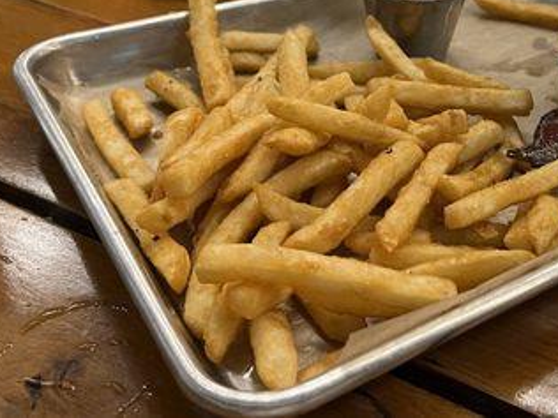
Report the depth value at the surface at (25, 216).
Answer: The camera is 55.0 centimetres from the surface at (25, 216).
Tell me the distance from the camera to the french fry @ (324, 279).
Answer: It's about 46.5 centimetres away.
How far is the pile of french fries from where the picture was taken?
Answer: Roughly 54.5 centimetres from the viewpoint.
